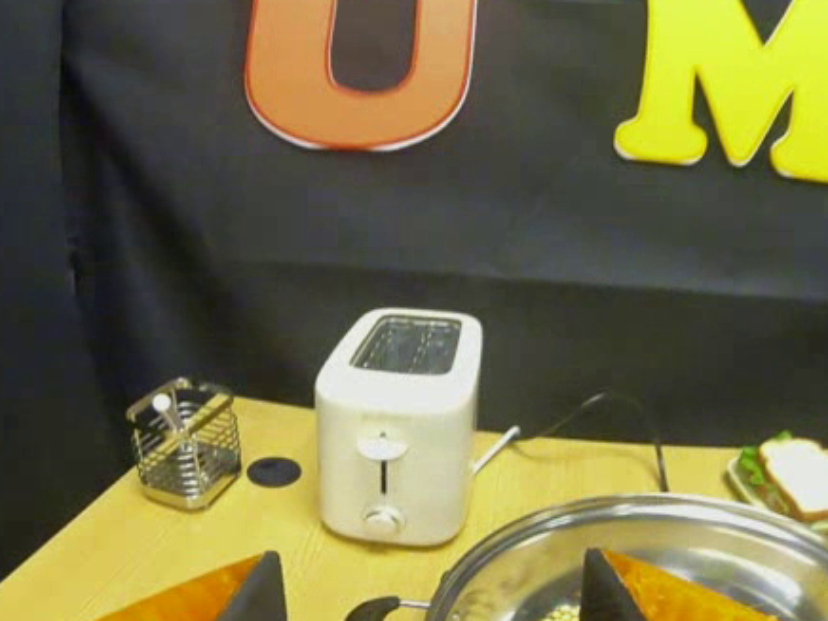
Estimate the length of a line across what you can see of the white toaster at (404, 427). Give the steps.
True span ≈ 11.3 cm
Endpoints: (317, 422), (474, 432)
Apparent span = √((474 - 317)² + (432 - 422)²) = 157 px
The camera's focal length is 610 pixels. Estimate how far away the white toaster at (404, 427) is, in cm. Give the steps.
Distance from the camera = focal length · true span / apparent span = 610 · 11.3 / 157 = 43.9 cm
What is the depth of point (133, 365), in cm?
74.0
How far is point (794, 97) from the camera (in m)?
0.60
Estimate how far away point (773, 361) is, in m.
0.67
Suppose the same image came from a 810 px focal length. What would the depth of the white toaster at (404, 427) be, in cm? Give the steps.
Distance from the camera = focal length · true span / apparent span = 810 · 11.3 / 157 = 58.3 cm
